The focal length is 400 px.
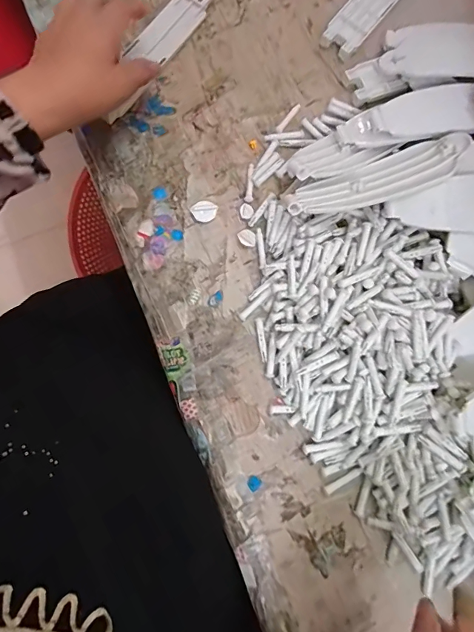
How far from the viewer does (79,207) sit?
0.948 m

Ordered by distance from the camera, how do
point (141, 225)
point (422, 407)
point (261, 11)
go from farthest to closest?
point (261, 11), point (141, 225), point (422, 407)

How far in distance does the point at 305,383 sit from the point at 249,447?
74 mm

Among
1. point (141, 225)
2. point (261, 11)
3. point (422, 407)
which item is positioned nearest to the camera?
point (422, 407)

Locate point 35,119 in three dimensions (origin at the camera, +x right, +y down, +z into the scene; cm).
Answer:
(-15.1, -14.7, 28.1)

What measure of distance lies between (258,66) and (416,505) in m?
0.435

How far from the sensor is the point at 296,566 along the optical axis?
34.2 centimetres

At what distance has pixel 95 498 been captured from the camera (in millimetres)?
343

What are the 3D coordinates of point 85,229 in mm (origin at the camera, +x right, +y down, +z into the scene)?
(-383, -218, 972)

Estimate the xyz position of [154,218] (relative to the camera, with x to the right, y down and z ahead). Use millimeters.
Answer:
(-78, -92, 365)

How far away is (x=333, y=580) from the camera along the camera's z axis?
1.126 feet

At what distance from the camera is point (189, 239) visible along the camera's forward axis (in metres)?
0.366

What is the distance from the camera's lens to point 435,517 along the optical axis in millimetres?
350

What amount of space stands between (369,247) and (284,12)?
0.285 metres

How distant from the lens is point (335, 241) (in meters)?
0.352

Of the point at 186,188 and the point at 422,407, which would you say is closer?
the point at 422,407

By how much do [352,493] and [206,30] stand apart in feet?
1.548

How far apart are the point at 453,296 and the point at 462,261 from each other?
0.144 ft

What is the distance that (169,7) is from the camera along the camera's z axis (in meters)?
0.393

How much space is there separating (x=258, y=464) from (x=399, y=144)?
1.042ft

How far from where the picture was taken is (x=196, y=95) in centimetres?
38.6

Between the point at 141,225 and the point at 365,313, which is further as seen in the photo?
the point at 141,225

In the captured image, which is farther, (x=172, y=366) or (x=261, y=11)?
(x=261, y=11)
